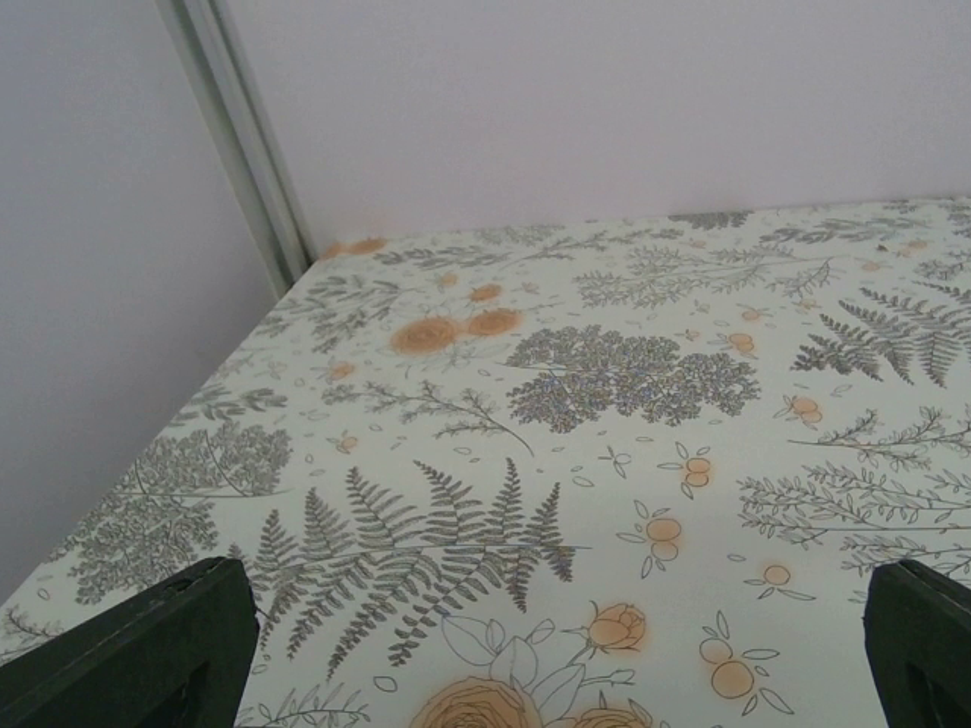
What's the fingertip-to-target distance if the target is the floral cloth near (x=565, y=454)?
193 mm.
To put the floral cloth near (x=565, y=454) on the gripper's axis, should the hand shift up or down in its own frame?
Down.
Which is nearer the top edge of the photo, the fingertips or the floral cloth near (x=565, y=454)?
The floral cloth near (x=565, y=454).
